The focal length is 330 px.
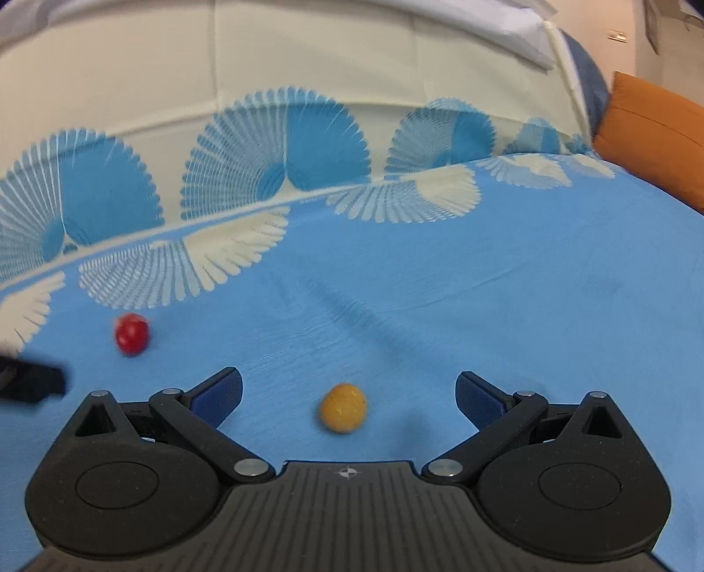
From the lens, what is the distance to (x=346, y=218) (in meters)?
0.374

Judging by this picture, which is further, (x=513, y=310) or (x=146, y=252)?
(x=146, y=252)

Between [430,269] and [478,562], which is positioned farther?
[430,269]

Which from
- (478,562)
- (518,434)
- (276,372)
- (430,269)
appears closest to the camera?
(478,562)

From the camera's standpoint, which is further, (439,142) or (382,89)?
(439,142)

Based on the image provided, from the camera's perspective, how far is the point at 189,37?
270 millimetres

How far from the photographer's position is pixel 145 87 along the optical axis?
0.897ft

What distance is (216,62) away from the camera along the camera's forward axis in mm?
303

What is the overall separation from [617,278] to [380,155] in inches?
14.54

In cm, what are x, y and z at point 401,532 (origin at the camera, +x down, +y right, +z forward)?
(3.7, 0.8, 4.1)

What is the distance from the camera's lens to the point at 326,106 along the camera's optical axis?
39.4 centimetres

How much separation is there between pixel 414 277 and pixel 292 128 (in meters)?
0.263

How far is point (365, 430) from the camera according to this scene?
0.172 m

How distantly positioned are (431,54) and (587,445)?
58.5 cm

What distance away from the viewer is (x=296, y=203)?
0.405 meters

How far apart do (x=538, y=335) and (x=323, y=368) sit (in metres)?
0.162

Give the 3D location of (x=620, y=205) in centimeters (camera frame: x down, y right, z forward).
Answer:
(-17.3, 51.4, 45.0)

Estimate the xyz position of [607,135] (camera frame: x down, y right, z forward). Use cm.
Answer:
(-51.2, 81.9, 71.1)

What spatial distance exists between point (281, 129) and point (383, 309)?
28.4 cm

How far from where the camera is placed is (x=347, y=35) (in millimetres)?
362

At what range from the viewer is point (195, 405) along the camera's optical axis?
0.089 metres

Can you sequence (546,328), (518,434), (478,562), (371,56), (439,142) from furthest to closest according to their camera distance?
(439,142) > (371,56) > (546,328) > (518,434) > (478,562)

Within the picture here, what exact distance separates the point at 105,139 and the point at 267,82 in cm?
21.4
